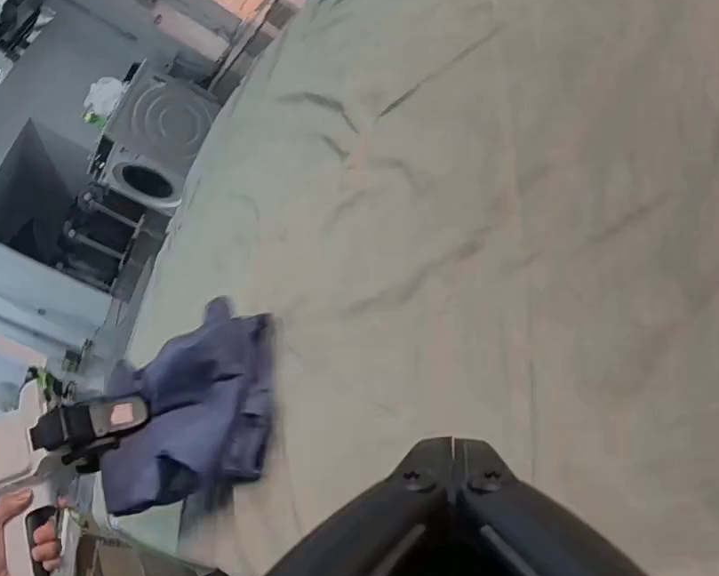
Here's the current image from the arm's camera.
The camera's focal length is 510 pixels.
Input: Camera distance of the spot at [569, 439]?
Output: Looks like 0.183m.
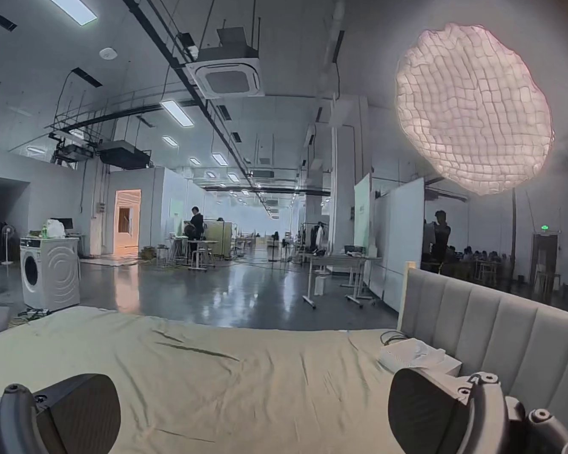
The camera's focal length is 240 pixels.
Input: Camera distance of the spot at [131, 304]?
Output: Looks like 2.662m.
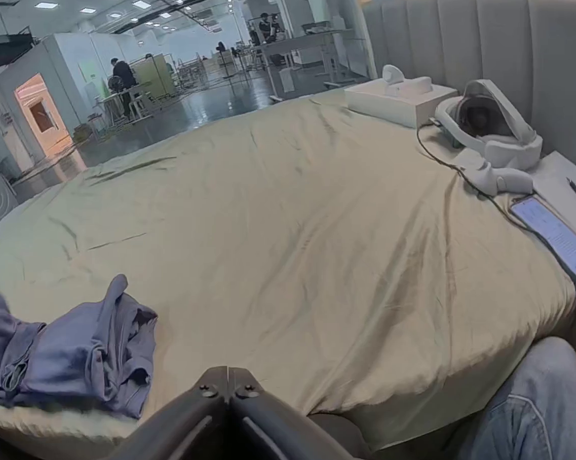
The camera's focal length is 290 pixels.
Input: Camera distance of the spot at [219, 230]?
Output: Looks like 0.464m.
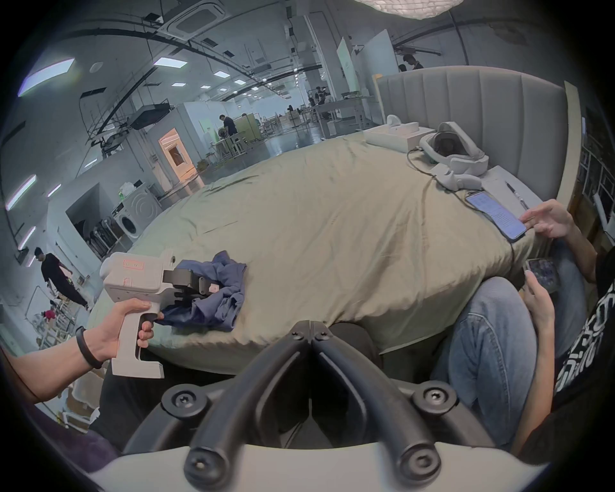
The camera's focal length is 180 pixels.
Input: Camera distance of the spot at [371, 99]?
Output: Looks like 2.892m.
